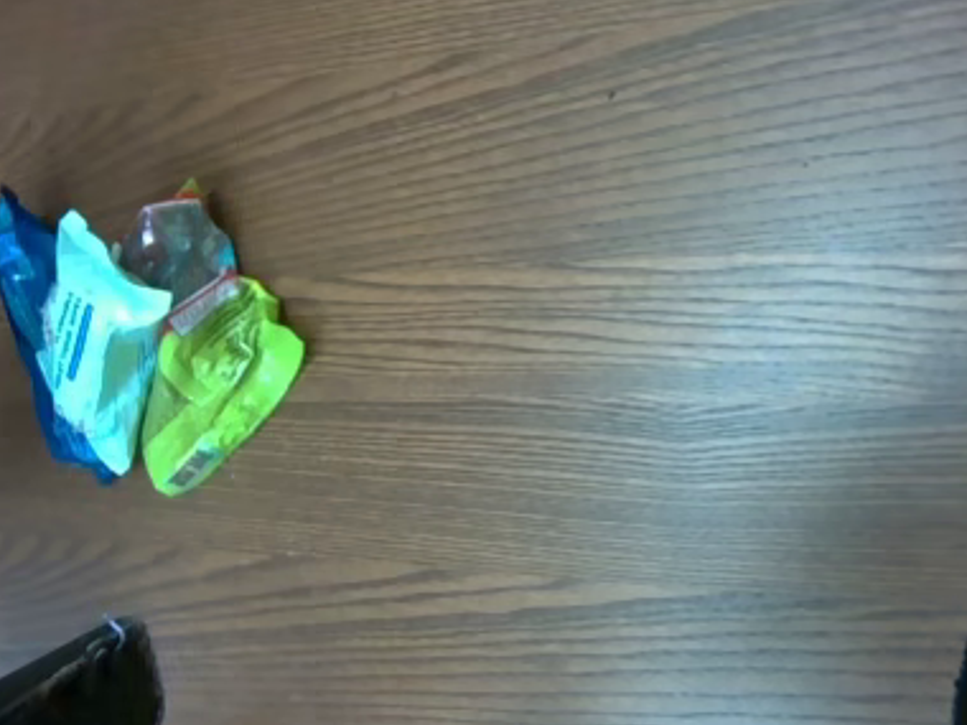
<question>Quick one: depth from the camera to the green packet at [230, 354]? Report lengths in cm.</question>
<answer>~46.0 centimetres</answer>
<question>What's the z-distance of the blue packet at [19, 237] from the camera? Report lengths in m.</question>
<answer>~0.504 metres</answer>
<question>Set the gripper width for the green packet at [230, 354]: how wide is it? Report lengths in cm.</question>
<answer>~7.3 centimetres</answer>
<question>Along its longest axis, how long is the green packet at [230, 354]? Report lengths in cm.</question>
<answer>~11.0 centimetres</answer>
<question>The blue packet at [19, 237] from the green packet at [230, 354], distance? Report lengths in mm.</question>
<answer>~171 millimetres</answer>
